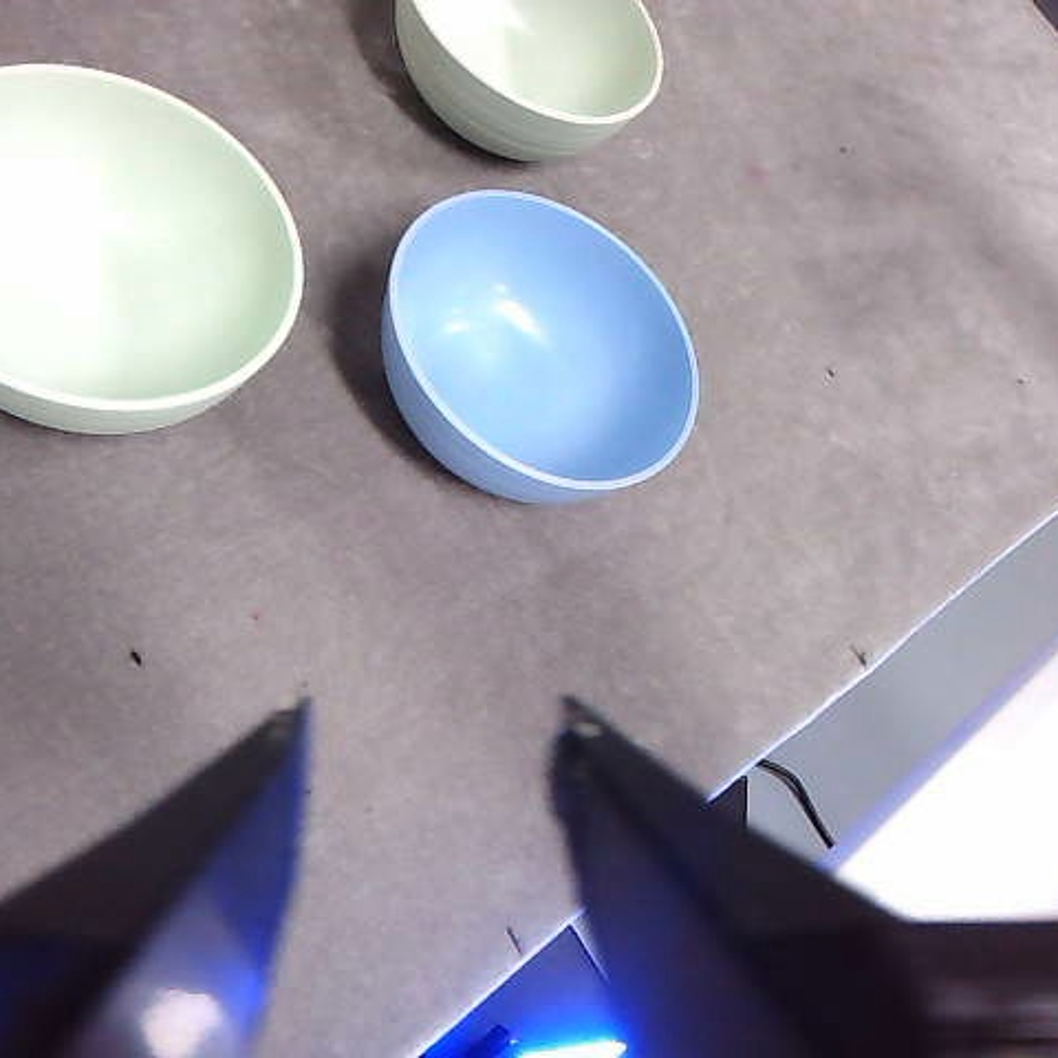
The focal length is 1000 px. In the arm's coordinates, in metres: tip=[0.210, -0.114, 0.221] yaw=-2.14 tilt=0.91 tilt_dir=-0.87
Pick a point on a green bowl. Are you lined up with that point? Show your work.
Green bowl: at (82, 245)
Going straight down, the gripper lands at: (187, 953)
Gap right in the image ≈ -0.070 m
Gap up in the image ≈ 0.246 m
Image right, in the arm's axes = (cos(yaw), sin(yaw)) = (cos(-2.14), sin(-2.14)) = (-0.539, -0.842)
Image up, in the arm's axes = (-sin(yaw), cos(yaw)) = (0.842, -0.539)
Move = gap right * image right + gap up * image up = -0.070 * (-0.539, -0.842) + 0.246 * (0.842, -0.539) = (0.245, -0.074) m
Goal = tip + move = (0.210, -0.114) + (0.245, -0.074) = (0.455, -0.188) m
Distance to move = sqrt(0.245^2 + (-0.074)^2) = 0.256 m
Lined up (within 0.02 m)? 0.256 >= 0.02, so no
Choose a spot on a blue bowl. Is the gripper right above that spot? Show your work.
Blue bowl: at (543, 340)
Going straight down, the gripper lands at: (187, 953)
Gap right in the image ≈ 0.127 m
Gap up in the image ≈ 0.257 m
Image right, in the arm's axes = (cos(yaw), sin(yaw)) = (cos(-2.14), sin(-2.14)) = (-0.539, -0.842)
Image up, in the arm's axes = (-sin(yaw), cos(yaw)) = (0.842, -0.539)
Move = gap right * image right + gap up * image up = 0.127 * (-0.539, -0.842) + 0.257 * (0.842, -0.539) = (0.148, -0.245) m
Goal = tip + move = (0.210, -0.114) + (0.148, -0.245) = (0.358, -0.359) m
Distance to move = sqrt(0.148^2 + (-0.245)^2) = 0.286 m
Lined up (within 0.02 m)? 0.286 >= 0.02, so no
